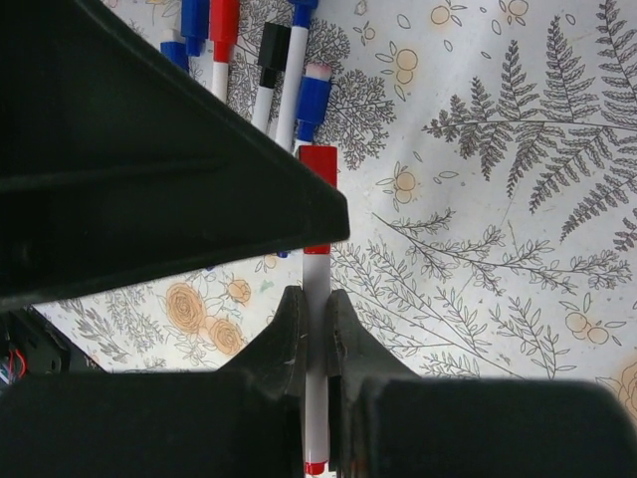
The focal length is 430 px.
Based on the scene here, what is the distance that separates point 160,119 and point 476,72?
6.19 inches

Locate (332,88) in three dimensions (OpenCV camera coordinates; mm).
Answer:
(8, -82, 235)

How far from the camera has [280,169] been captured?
108 mm

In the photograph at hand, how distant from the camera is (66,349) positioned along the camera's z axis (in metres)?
0.410

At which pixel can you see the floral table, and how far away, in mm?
(514,199), 202 mm

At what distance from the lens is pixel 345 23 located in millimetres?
224

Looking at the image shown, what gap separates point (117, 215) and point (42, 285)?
0.022m

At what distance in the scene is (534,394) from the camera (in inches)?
1.31

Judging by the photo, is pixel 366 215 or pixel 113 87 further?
pixel 366 215

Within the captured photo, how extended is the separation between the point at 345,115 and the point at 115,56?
0.154m

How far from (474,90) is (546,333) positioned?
4.79 inches

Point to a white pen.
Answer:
(317, 272)

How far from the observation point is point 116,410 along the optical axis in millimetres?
33

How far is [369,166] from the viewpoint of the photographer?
0.765 ft

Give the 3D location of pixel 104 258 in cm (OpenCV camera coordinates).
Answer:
(-4.9, 0.4, 9.8)

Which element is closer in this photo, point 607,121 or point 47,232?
point 47,232

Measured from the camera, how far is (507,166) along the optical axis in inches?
7.91

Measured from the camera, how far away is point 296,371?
7.9 cm
